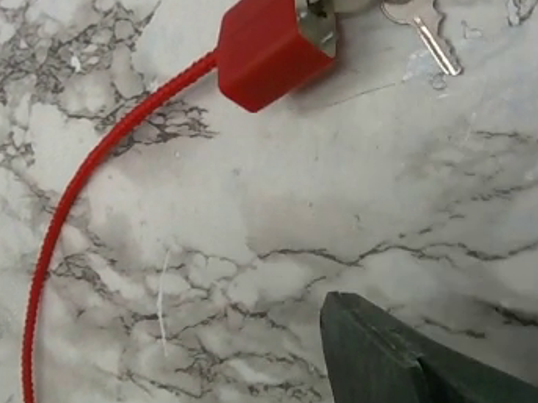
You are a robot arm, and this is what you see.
Measure how far the silver key at column 410, row 5 is from the gripper's fingertips.
approx. 10.2 cm

left or right of the gripper, the red padlock at column 278, row 41?
right

How far forward is the red padlock at column 278, row 41, measured from the fingertips along where the gripper points?
approx. 5.9 cm

